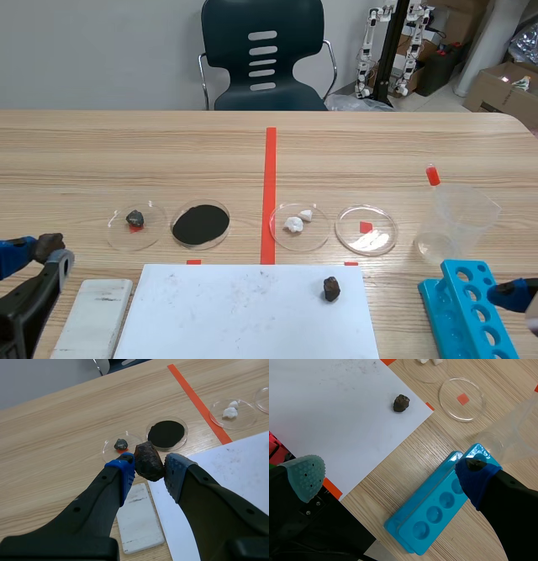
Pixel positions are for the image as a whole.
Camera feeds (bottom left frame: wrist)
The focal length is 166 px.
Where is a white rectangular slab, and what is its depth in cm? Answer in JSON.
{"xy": [138, 517], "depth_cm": 26.4}
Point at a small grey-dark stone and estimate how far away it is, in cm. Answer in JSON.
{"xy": [121, 444], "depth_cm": 34.3}
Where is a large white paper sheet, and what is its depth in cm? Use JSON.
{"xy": [235, 460], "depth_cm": 29.1}
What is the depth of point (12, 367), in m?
0.94
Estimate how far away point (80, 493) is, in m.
0.32
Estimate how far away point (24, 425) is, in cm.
47.9
